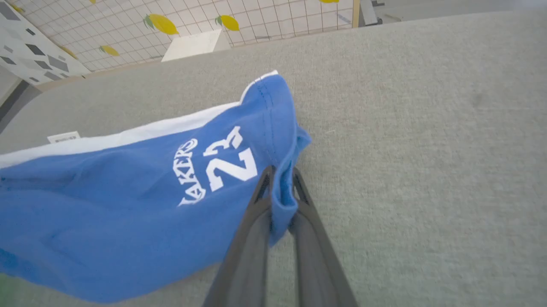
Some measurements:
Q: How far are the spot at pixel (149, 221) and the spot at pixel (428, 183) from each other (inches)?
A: Best guess: 7.5in.
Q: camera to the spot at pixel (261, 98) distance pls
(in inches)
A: Estimated at 6.0in.
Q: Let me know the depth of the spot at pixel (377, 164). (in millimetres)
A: Approximately 157mm.
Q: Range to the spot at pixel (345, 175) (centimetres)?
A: The spot at pixel (345, 175) sits about 15.8cm away.
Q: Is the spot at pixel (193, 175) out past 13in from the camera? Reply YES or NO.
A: NO
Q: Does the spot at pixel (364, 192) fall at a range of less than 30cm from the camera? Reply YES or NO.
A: YES
